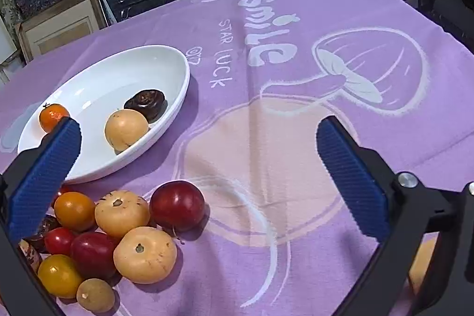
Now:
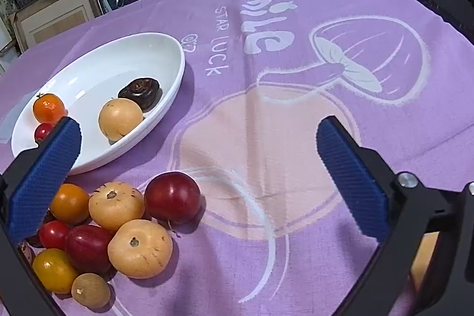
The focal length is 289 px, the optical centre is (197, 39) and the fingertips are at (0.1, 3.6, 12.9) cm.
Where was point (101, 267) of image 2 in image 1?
[106, 272]
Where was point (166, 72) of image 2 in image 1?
[171, 83]
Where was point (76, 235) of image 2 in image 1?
[82, 241]
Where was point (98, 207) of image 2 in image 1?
[104, 215]
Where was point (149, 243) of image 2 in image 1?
[154, 249]
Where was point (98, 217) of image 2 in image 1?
[104, 224]
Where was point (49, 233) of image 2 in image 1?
[54, 239]
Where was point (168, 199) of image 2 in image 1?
[173, 207]
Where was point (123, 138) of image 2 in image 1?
[129, 148]
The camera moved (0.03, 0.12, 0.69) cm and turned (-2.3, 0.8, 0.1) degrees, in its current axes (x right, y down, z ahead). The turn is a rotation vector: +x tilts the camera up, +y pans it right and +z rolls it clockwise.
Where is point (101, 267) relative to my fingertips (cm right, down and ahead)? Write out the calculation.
Match in image 1: (106, 272)
Lens distortion: too large to triangulate
Estimated depth ~ 14.3 cm
Right of the camera ~ -6.6 cm
Down from the camera ~ 15.6 cm
Offset = (right, down, depth) - fingertips = (-6.6, 15.6, 14.3) - (0.1, 3.6, 12.9) = (-6.7, 12.0, 1.4) cm
If I closed now, would that point be between the fingertips? no
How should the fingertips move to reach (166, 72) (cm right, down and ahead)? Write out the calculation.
Match in image 1: (171, 83)
Lens distortion: small
Corrected for the turn = (171, 83) rotated by (2.3, -0.8, -0.1) degrees = (167, 71)
Disparity in x = 167 - 166 = 1 px, too small to triangulate
Estimated depth ~ 35.1 cm
Right of the camera = (x - centre x) * depth / focal length = (166 - 197) * 35.1 / 289 = -3.8 cm
Down from the camera = (y - centre y) * depth / focal length = (72 - 39) * 35.1 / 289 = 4.0 cm
Offset = (right, down, depth) - fingertips = (-3.8, 4.0, 35.1) - (0.1, 3.6, 12.9) = (-3.9, 0.4, 22.2) cm
If I closed now, would that point be between the fingertips? no
